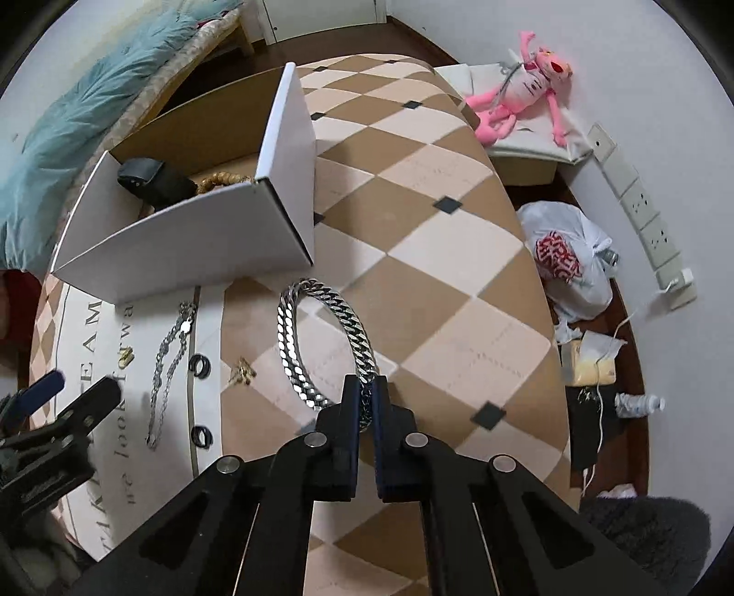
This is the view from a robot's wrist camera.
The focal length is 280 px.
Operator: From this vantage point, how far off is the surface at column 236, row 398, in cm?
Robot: Depth: 13 cm.
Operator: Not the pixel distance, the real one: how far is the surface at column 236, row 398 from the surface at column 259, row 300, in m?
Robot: They're about 0.05 m apart.
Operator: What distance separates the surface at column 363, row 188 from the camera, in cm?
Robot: That's 17 cm.
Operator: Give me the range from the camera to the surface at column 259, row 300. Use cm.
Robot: Approximately 15 cm.
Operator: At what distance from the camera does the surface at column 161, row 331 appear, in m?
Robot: Approximately 0.15 m.
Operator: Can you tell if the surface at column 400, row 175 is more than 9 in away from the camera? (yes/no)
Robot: No
